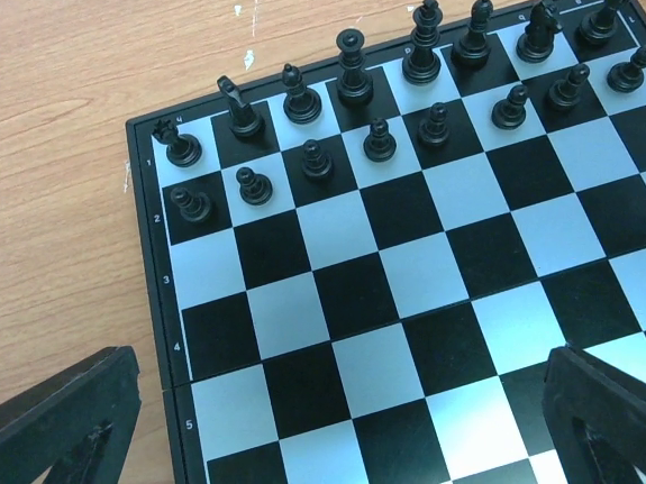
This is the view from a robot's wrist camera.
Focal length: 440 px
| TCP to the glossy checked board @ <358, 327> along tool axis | 0.081m |
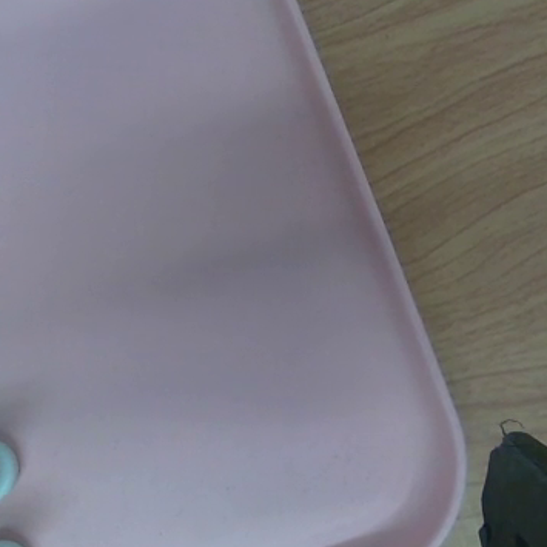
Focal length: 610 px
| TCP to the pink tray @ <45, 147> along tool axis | 0.109m |
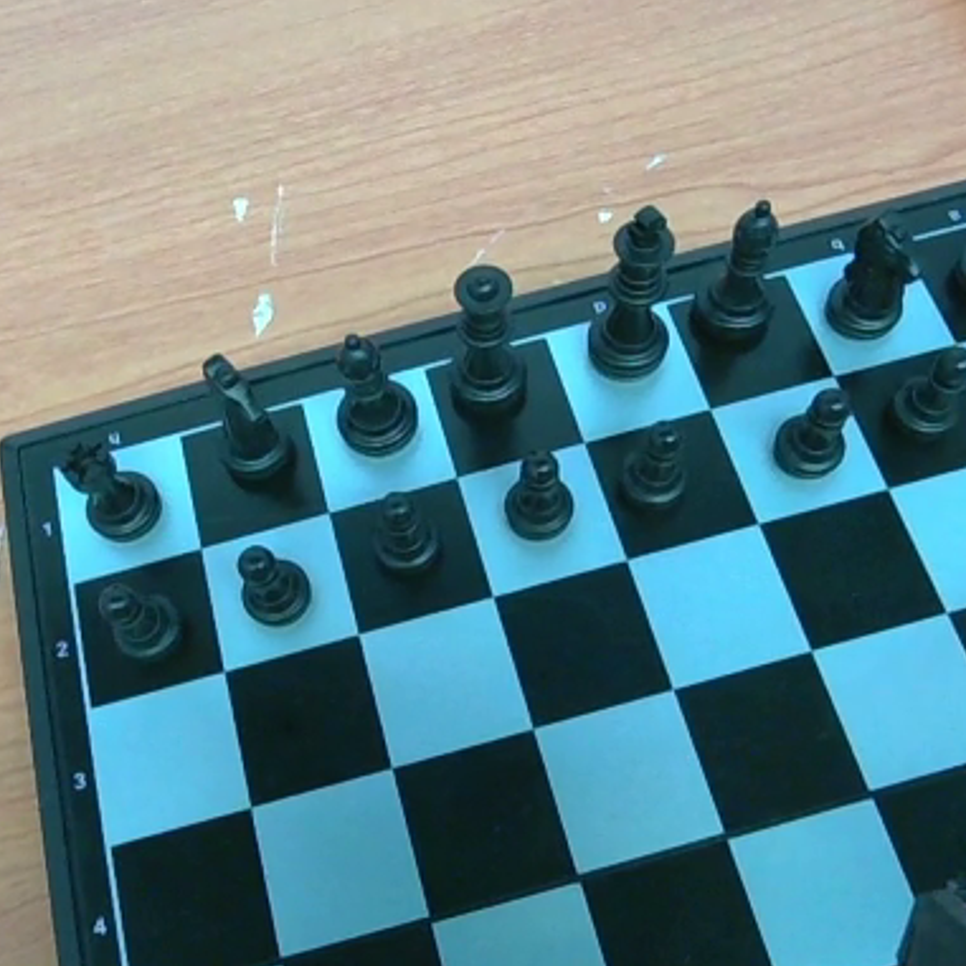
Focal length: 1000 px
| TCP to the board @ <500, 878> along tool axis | 0.089m |
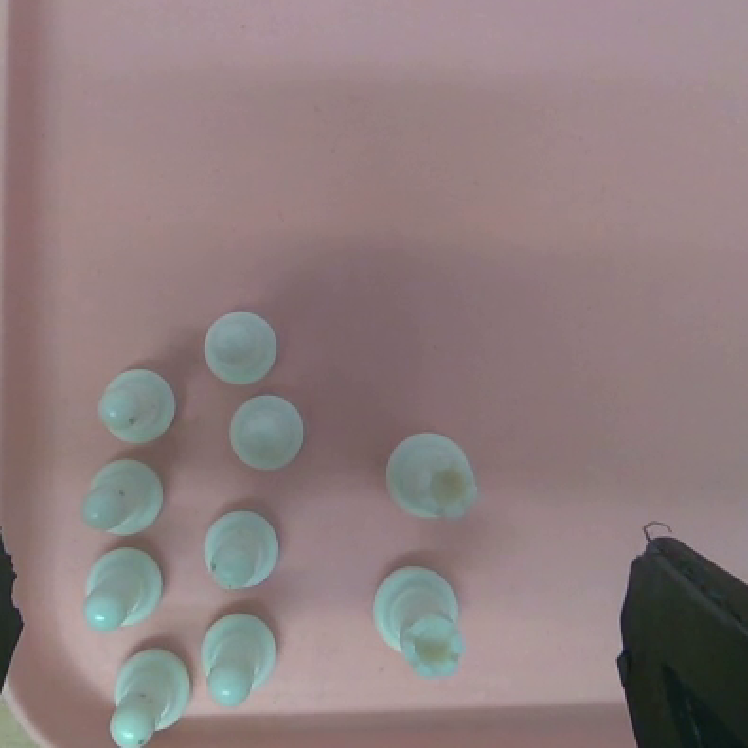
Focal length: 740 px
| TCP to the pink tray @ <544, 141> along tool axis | 0.101m |
